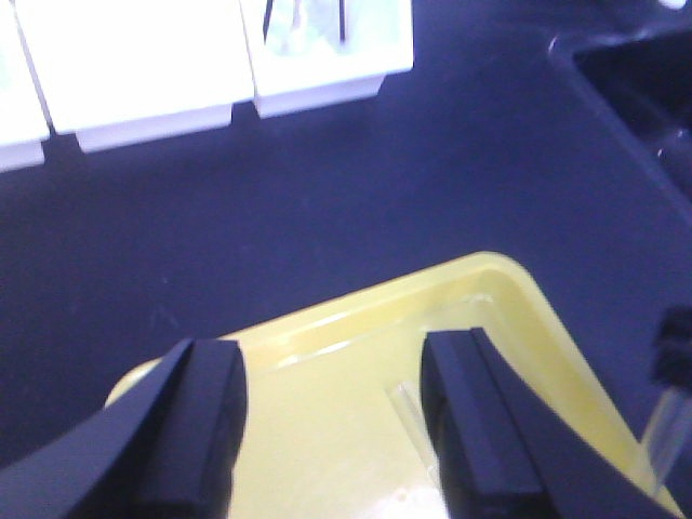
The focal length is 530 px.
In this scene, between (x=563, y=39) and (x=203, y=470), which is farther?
(x=563, y=39)

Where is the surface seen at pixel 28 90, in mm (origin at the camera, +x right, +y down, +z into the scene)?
(-220, -107, 384)

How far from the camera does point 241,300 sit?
0.414 m

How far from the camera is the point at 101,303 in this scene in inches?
15.44

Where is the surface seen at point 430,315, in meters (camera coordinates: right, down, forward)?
(0.079, 0.063, 0.434)

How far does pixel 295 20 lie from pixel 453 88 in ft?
0.609

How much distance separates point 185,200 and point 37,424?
0.641 feet

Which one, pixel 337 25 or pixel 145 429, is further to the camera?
pixel 337 25

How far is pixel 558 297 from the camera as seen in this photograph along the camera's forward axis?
0.471 meters

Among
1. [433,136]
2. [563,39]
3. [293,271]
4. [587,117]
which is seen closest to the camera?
[293,271]

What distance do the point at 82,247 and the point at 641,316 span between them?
476mm

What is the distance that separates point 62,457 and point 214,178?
409 mm

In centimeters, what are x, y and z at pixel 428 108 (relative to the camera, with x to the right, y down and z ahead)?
(10.0, -13.7, 56.3)

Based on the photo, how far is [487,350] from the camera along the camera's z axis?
0.356 ft

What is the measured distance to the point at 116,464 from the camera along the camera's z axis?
0.232ft

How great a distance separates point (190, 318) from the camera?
1.309 ft

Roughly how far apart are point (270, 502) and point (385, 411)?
100 mm

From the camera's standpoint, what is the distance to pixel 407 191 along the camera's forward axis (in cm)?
50.0

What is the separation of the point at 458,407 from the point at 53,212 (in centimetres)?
41.3

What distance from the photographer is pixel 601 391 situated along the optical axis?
39.6 centimetres

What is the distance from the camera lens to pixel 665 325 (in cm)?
27.4

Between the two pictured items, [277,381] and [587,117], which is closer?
[277,381]

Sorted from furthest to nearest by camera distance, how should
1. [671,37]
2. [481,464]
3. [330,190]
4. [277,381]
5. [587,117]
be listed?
[671,37]
[587,117]
[330,190]
[277,381]
[481,464]
